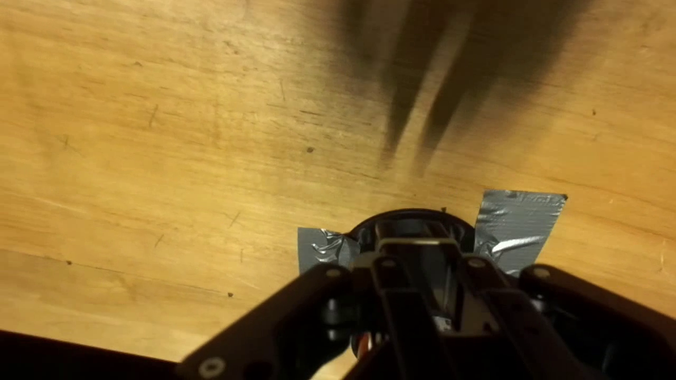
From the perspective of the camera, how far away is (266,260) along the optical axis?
0.297m

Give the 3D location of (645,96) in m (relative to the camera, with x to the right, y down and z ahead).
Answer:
(0.151, -0.047, 0.191)

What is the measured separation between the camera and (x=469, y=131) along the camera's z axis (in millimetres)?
212

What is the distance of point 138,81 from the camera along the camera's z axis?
20.8cm

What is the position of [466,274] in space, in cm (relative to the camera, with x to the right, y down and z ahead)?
(4.0, 2.6, 12.2)

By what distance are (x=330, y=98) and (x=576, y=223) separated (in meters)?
0.176

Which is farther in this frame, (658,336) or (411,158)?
(411,158)

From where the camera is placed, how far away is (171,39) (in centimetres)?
19.2

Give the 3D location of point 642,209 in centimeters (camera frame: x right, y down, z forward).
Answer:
(18.5, 1.1, 23.7)

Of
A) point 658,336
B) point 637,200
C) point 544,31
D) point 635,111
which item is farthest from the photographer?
point 637,200

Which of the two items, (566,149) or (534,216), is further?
(534,216)

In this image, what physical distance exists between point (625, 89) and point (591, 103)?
15 millimetres

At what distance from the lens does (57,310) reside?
0.375 metres

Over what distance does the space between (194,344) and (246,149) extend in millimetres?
256

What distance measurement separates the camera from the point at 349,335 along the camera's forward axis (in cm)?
12.5

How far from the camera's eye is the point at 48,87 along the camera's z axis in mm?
215

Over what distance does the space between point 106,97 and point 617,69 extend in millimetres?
263

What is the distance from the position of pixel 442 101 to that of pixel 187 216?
18.6cm

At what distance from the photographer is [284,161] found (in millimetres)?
234

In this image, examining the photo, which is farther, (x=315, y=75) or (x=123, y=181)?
(x=123, y=181)

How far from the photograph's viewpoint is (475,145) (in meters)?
0.217

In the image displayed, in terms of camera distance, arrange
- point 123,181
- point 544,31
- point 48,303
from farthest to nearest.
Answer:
point 48,303 → point 123,181 → point 544,31

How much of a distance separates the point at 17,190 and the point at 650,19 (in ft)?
1.252
